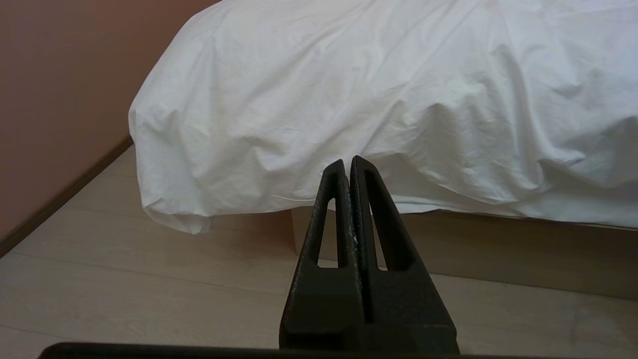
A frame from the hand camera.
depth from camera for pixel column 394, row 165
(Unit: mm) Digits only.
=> 513
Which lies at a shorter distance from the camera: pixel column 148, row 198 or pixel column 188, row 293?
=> pixel column 148, row 198
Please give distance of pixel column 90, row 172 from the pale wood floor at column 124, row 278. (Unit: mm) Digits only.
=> 570
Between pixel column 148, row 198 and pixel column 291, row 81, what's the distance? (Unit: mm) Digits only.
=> 310
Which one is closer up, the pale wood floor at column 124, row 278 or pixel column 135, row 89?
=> pale wood floor at column 124, row 278
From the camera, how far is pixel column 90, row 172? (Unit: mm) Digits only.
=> 1248
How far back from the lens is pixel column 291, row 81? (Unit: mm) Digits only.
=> 526
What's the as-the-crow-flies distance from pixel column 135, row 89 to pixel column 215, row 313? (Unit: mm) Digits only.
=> 1113
